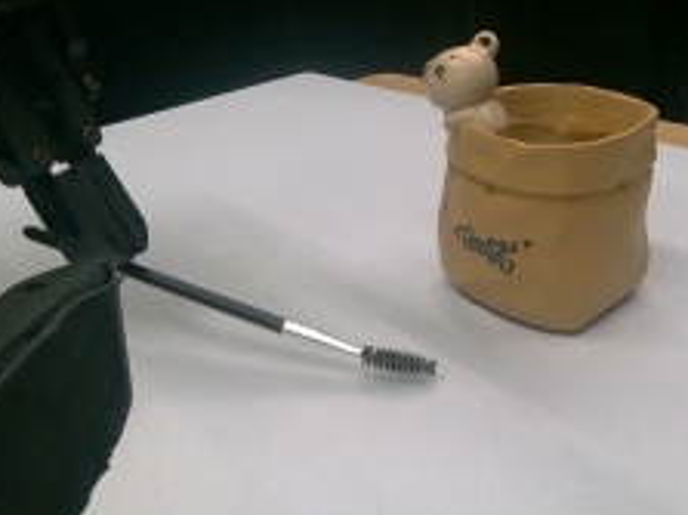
<question>Measured from the camera, is the spot at (649, 316) farther than the spot at (600, 408)? Reply YES or NO.</question>
<answer>YES</answer>
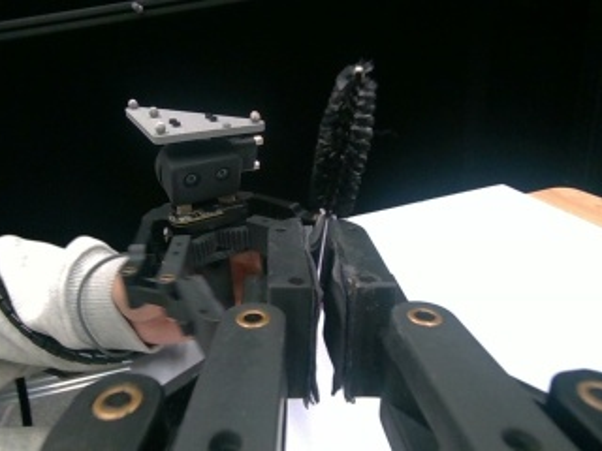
<question>Measured from the camera, is the spot at (0, 215) farther than the spot at (503, 260)? Reply YES or NO.</question>
<answer>YES</answer>
